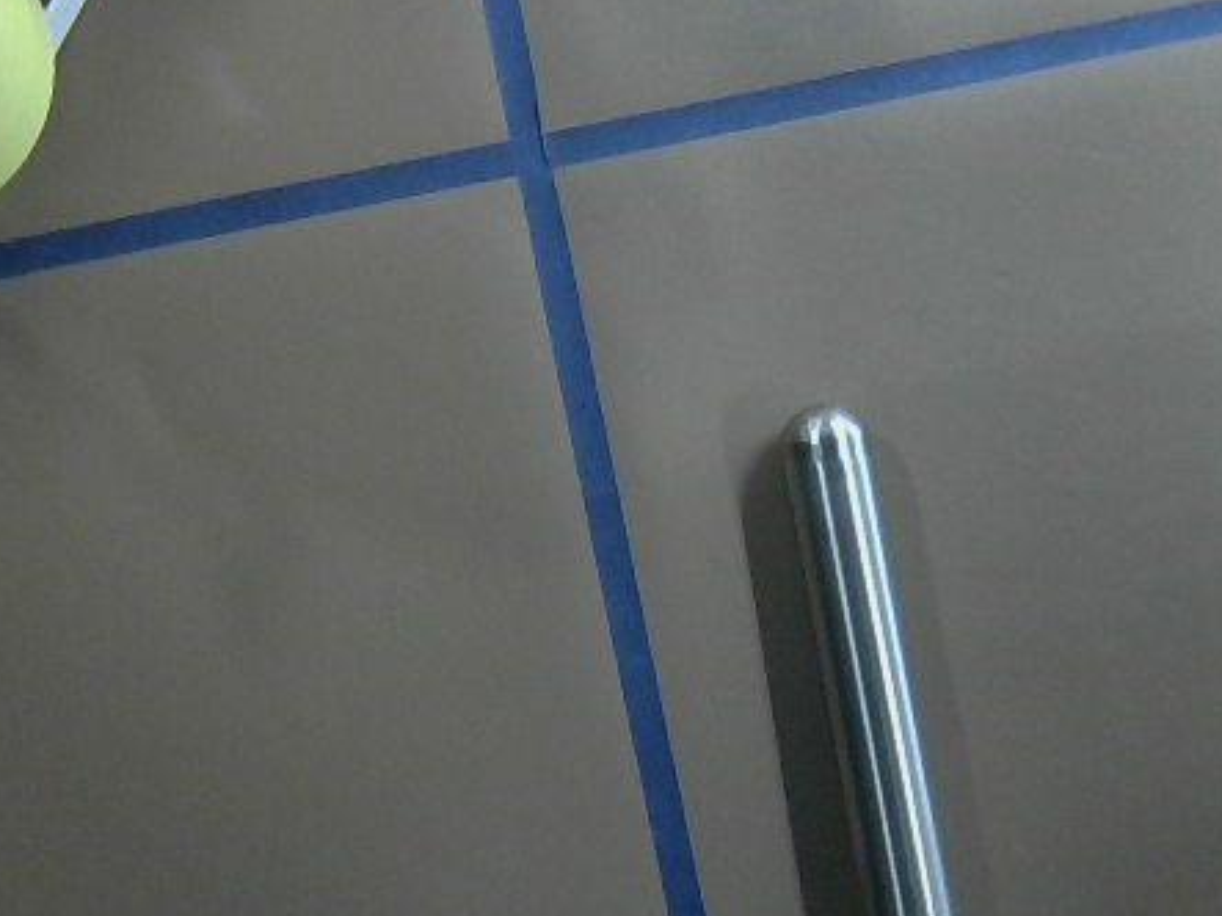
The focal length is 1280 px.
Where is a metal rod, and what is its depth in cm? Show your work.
Position in the image: (828, 445)
Edge pixels: (840, 704), (910, 691)
Size in pixels = √((910 - 840)² + (704 - 691)²) = 71 px
Physical size ≈ 1.9 cm
Distance from the camera = focal length × physical size / size in pixels = 1280 × 1.9 / 71 = 34.3 cm
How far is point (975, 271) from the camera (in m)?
0.352
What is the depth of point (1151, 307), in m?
0.353
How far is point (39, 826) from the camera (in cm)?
34.1
